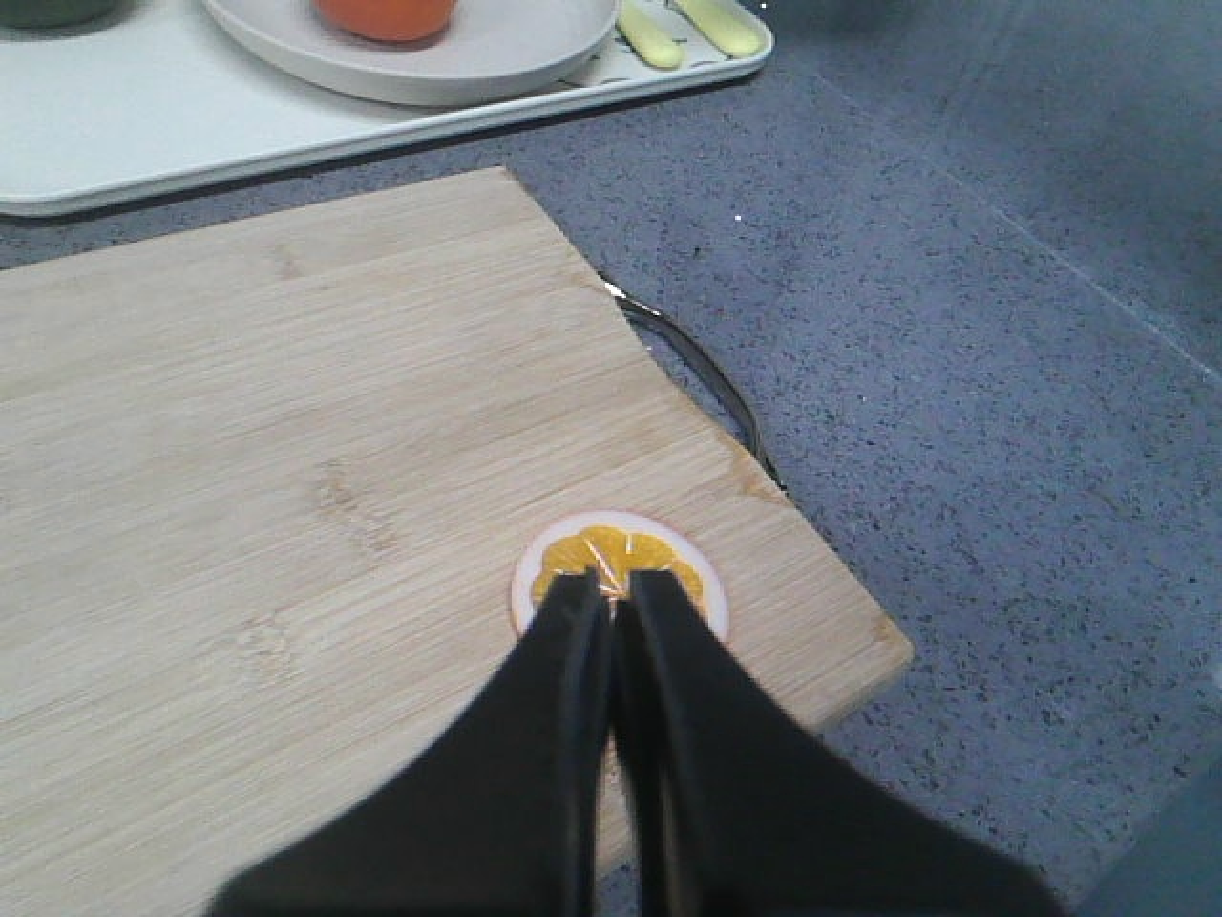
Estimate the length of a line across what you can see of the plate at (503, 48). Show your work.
Actual size ~ 14.3 cm
Opposite edges: (256, 53), (590, 53)
Size in the image = 590 - 256 = 334 px
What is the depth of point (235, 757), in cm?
21.2
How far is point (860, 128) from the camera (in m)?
0.468
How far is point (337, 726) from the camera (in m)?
0.220
